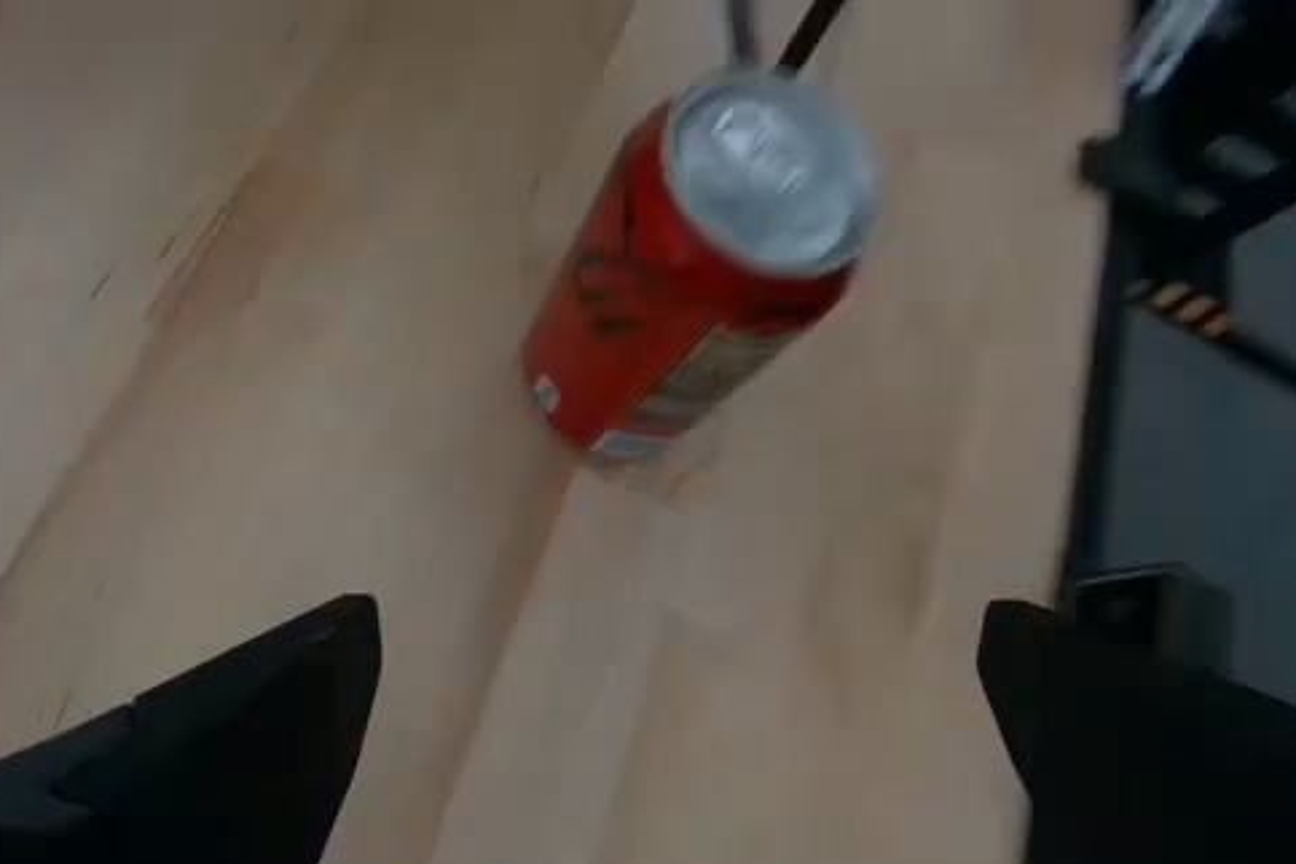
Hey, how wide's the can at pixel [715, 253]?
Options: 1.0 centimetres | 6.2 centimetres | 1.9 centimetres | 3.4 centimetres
6.2 centimetres
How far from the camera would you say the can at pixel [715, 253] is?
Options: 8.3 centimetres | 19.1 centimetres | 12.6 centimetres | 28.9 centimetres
19.1 centimetres
